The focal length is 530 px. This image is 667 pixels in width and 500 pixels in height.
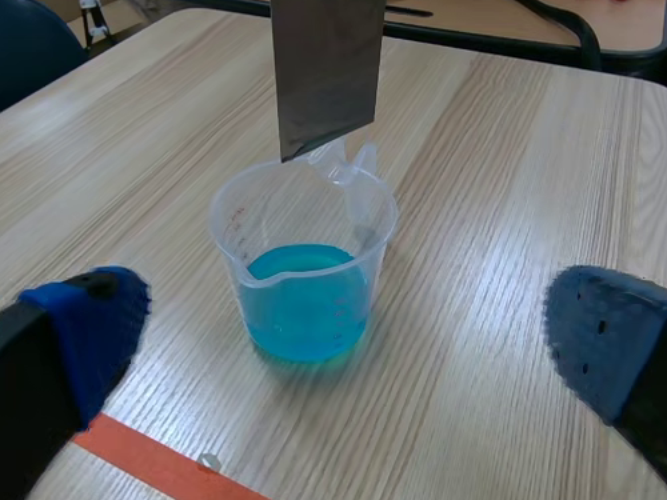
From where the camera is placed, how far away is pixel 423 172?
1.420ft

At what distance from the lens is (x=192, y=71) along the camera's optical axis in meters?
0.578

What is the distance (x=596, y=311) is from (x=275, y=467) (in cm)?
19.7

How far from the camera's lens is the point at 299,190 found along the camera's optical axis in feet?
1.007

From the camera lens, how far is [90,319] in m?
0.092

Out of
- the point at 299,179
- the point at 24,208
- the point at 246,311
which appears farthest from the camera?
the point at 24,208

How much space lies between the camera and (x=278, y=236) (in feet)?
1.069

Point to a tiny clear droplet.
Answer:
(208,462)

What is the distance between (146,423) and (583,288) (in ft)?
0.782

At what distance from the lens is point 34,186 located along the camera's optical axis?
0.425 m

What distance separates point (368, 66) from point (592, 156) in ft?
1.081

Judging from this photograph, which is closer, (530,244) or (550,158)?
(530,244)

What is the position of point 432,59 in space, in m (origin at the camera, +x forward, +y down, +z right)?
(0.586, -0.209, 0.108)

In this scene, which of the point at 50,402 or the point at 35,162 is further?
the point at 35,162

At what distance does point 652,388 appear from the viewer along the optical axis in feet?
0.287

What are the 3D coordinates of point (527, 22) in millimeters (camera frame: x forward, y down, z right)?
(644, -273, 231)

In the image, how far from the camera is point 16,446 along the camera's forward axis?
77mm

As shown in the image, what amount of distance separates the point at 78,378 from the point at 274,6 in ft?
0.394
